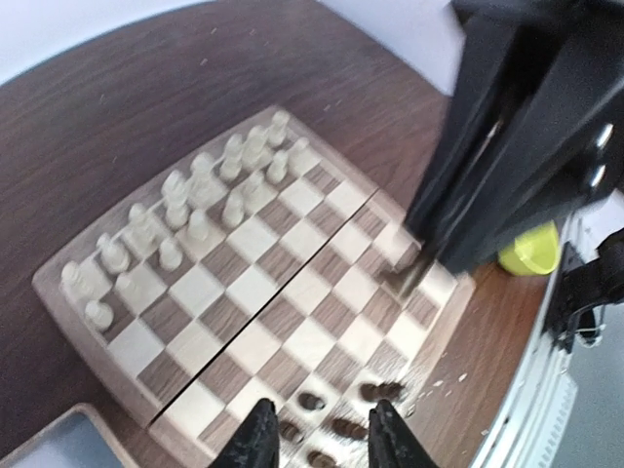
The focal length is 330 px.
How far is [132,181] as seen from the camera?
0.882 ft

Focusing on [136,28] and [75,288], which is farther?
[136,28]

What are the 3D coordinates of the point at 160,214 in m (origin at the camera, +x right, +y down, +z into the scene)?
(-0.128, -0.023, 0.240)

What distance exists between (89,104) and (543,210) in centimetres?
41.3

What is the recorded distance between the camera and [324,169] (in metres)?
0.310

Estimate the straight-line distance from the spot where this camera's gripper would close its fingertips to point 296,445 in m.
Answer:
0.142

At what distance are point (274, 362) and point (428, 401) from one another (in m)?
0.155

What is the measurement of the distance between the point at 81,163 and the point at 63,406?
0.728 ft

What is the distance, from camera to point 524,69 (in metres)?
0.082

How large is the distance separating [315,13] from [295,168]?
407mm

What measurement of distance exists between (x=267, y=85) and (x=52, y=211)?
0.934 ft

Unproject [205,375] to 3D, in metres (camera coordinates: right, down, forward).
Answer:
(-0.079, 0.091, 0.203)

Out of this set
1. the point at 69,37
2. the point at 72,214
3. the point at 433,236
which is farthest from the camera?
the point at 69,37

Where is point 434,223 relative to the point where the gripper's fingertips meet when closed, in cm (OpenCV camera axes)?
(3.5, -5.9, 0.8)

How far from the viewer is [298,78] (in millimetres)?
398

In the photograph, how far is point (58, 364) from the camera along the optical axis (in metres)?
0.187

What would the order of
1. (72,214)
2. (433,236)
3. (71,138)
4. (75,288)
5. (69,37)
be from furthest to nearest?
(69,37)
(71,138)
(72,214)
(75,288)
(433,236)

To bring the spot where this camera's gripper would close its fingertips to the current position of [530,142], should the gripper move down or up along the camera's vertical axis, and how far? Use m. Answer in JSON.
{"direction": "up", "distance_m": 0.079}

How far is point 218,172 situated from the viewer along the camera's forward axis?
0.274 meters

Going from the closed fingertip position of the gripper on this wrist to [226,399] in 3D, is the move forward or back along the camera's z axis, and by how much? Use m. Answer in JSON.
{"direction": "forward", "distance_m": 0.108}

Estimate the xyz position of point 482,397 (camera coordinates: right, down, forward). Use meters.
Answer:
(0.169, 0.161, 0.290)

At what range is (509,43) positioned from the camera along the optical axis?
7.4 centimetres

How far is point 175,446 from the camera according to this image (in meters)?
0.176

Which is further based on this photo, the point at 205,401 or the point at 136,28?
the point at 136,28

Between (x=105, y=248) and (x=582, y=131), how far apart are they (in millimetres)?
240

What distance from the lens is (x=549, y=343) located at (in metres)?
0.351

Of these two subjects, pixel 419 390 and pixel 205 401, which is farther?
pixel 419 390
